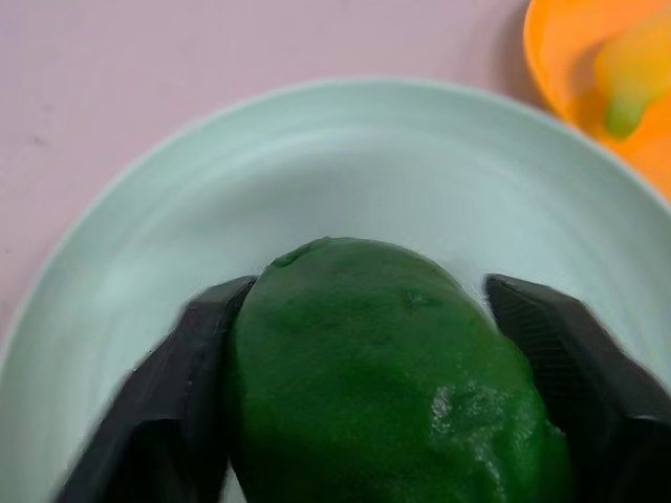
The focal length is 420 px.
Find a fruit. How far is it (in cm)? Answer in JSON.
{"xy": [375, 390], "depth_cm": 5.8}
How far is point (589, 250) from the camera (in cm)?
13.0
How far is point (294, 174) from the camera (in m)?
0.16
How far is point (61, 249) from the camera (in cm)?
13.3
